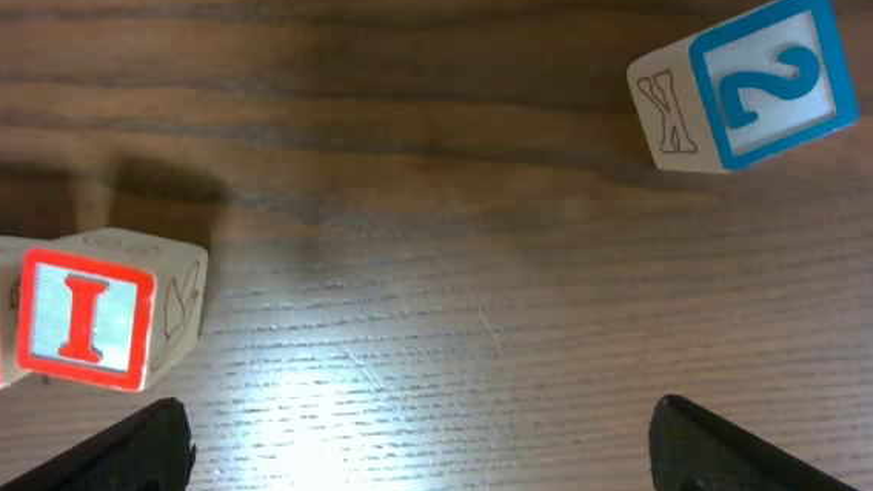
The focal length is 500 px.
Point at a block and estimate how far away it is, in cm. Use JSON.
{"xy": [744, 93], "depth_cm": 10.2}
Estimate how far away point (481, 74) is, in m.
0.131
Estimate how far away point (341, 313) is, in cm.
14.3
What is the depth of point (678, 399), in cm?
9.0
